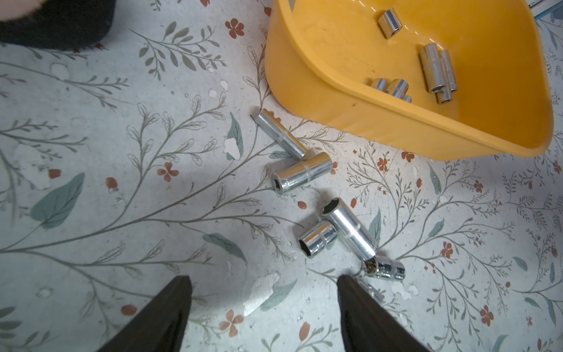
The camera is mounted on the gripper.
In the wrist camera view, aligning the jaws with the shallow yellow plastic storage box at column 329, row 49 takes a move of six centimetres to the right and ten centimetres up.
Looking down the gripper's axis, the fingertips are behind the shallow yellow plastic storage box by fifteen centimetres.
